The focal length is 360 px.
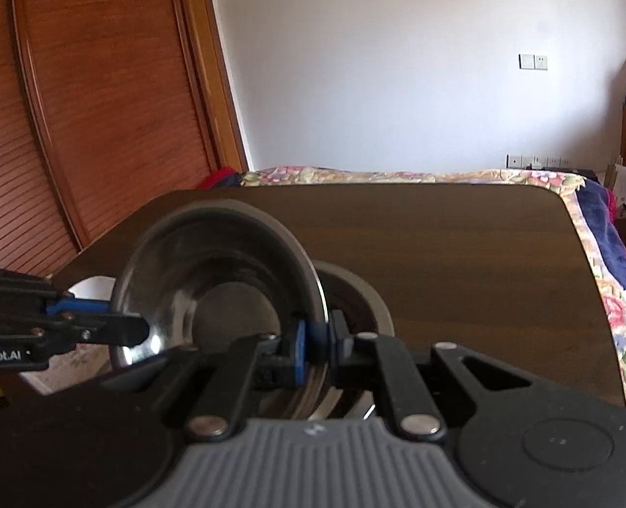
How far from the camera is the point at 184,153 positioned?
4.193 feet

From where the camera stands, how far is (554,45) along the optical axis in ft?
4.308

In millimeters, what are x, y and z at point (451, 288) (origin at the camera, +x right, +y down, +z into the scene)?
(114, 29, 285)

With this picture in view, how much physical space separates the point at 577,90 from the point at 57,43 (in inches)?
87.62

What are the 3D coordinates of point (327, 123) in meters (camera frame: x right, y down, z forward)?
(0.086, -0.811, 2.168)

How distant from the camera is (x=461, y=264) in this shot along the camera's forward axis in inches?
12.10

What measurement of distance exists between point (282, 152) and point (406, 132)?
0.879m

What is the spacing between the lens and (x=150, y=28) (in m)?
1.031

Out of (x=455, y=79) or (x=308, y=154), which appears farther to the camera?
(x=308, y=154)

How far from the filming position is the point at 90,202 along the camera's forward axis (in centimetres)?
93.3

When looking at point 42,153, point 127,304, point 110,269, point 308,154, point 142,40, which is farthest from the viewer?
point 308,154

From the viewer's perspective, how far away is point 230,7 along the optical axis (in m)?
1.975

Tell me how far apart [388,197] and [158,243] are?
33.3 cm

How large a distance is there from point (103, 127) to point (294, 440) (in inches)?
46.39

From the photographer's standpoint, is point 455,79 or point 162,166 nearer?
point 162,166

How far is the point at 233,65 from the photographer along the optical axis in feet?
7.287

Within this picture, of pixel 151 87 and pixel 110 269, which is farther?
pixel 151 87

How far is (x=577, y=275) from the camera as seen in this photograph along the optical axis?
9.96 inches

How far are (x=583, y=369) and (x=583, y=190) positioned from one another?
1.099 metres

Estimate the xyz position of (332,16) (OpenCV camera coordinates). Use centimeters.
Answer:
(10.3, -135.9, 177.1)

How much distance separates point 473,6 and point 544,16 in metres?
0.383

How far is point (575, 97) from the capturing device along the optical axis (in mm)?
1397

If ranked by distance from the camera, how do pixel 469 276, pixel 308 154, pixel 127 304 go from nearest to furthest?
pixel 127 304
pixel 469 276
pixel 308 154
